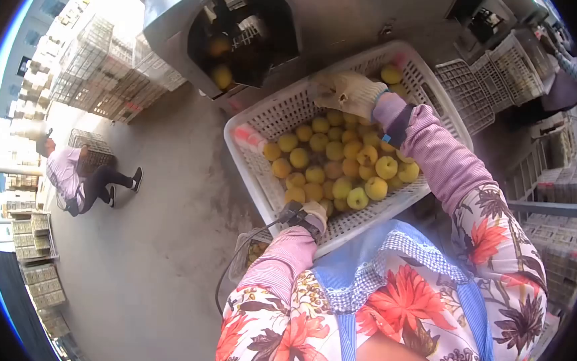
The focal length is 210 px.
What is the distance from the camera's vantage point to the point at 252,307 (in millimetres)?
213

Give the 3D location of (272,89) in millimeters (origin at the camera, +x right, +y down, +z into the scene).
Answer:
(-36, -208, 436)

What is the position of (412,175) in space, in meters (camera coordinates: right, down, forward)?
(0.331, -0.011, 0.479)

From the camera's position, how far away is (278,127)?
58.6 centimetres

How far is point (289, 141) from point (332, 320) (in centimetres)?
55.6

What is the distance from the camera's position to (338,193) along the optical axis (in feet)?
1.887

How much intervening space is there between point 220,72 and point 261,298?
1.315 feet

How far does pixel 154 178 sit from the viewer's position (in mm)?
1630

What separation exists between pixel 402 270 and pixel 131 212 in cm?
254.2

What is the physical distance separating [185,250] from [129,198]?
0.921 meters

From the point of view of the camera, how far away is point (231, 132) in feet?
1.421

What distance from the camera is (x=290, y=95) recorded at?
1.416ft

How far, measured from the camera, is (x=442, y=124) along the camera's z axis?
1.370 ft

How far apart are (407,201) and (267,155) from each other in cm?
44.7

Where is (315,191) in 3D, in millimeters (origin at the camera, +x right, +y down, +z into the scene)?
(83, 33, 628)

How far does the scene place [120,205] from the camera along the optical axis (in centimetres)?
182.3

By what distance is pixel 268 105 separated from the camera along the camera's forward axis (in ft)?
1.425
